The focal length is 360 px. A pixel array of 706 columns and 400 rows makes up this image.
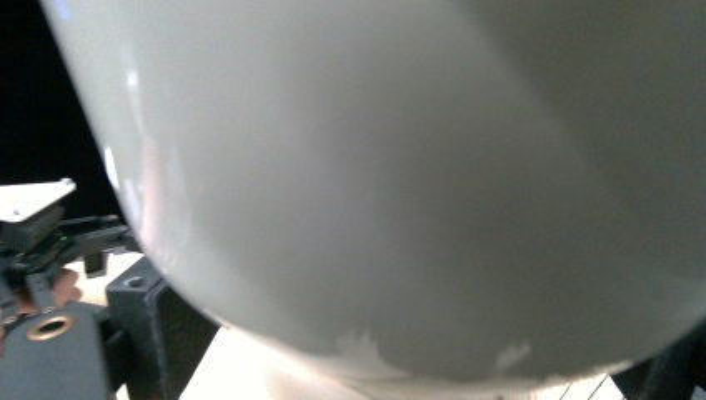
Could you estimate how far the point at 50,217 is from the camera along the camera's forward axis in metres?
0.334

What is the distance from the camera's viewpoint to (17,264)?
301mm

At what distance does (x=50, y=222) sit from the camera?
0.334 m

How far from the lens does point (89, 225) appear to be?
1.201 ft

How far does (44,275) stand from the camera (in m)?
0.304

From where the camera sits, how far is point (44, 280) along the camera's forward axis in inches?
11.80

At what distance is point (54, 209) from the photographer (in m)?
0.340

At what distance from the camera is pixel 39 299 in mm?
286
